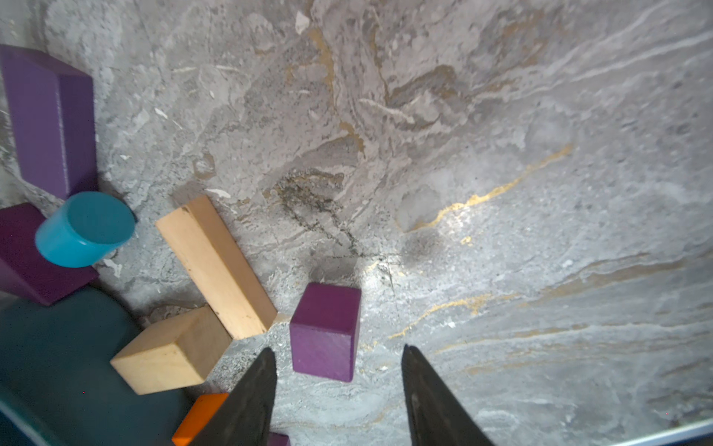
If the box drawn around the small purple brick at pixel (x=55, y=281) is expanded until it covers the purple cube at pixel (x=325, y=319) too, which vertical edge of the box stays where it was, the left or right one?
left
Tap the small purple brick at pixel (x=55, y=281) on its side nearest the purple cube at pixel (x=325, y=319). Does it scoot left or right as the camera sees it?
left
